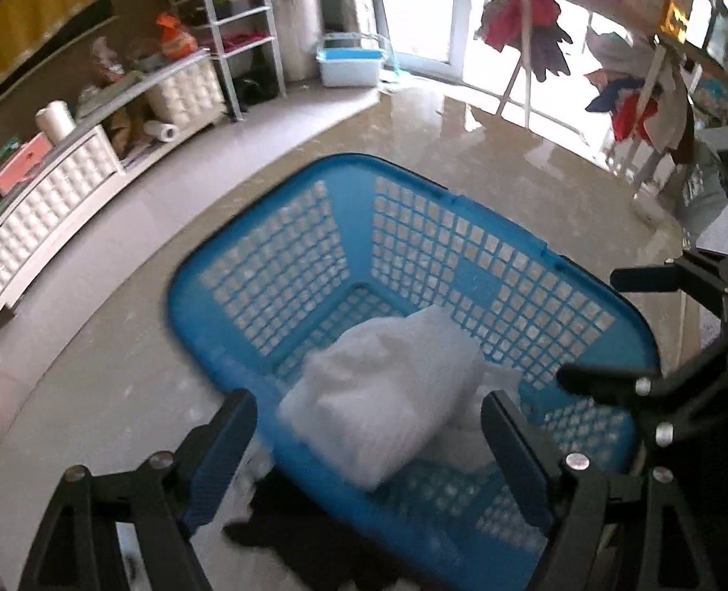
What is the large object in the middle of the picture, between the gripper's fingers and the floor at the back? A blue plastic basket
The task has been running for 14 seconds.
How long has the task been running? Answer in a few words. 14 seconds
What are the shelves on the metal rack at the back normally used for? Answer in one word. Storage
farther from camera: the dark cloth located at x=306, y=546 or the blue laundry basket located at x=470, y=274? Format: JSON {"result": "blue laundry basket"}
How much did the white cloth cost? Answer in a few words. Can't tell from the photo
